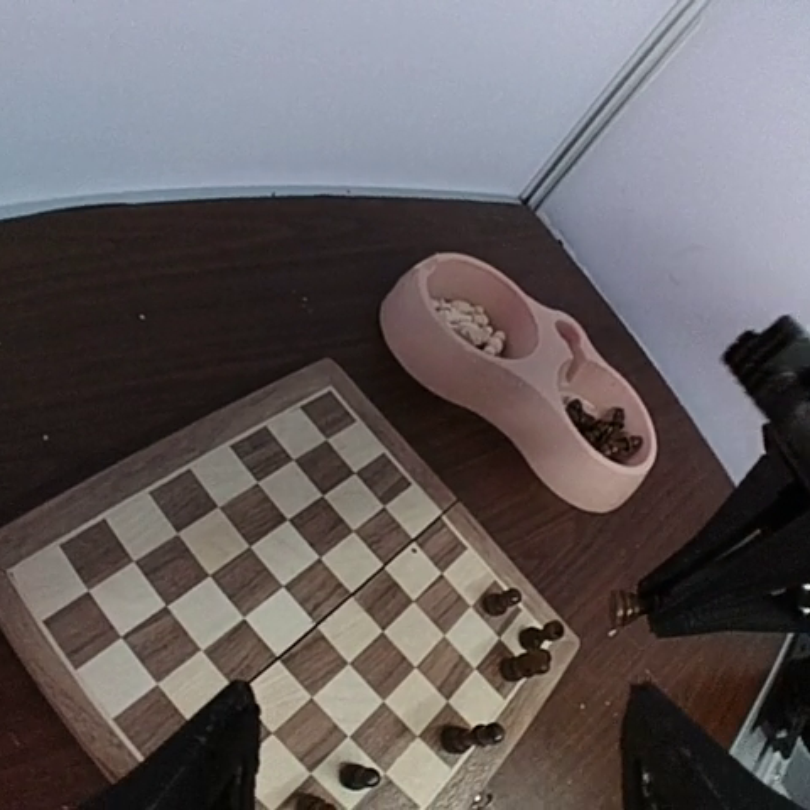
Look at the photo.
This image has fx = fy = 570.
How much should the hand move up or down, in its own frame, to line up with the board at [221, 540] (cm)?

10.0 down

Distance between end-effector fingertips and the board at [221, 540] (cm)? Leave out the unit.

24.4

